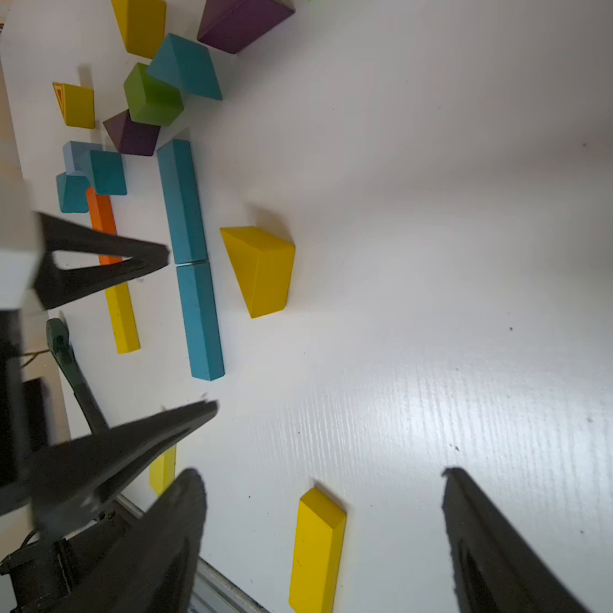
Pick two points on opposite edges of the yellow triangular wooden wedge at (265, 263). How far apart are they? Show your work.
Actual size ≈ 3.8 cm
Edge pixels: (236, 274), (294, 254)
Size in pixels = √((294 - 236)² + (274 - 254)²) = 61 px
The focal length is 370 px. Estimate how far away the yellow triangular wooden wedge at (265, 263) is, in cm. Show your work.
Depth = focal length × actual size / size in pixels = 370 × 3.8 / 61 = 23.0 cm
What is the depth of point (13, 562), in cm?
40.6
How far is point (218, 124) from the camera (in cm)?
25.9
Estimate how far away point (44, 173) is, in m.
0.514
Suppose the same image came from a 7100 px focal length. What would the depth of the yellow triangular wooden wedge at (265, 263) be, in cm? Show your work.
Depth = focal length × actual size / size in pixels = 7100 × 3.8 / 61 = 442.3 cm
